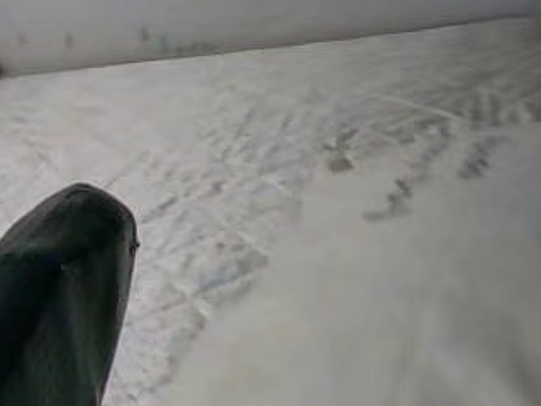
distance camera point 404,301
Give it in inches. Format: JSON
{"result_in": 13.4}
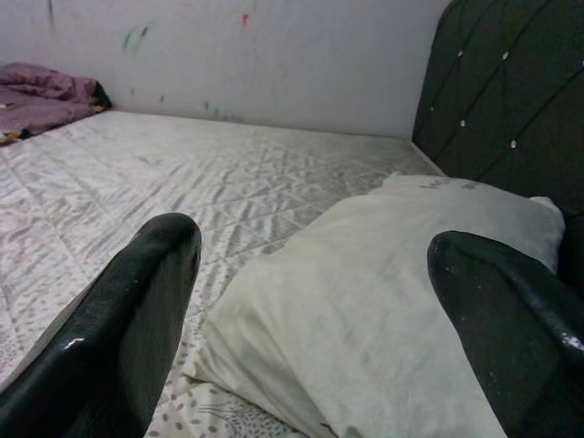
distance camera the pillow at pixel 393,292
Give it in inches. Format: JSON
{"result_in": 13.7}
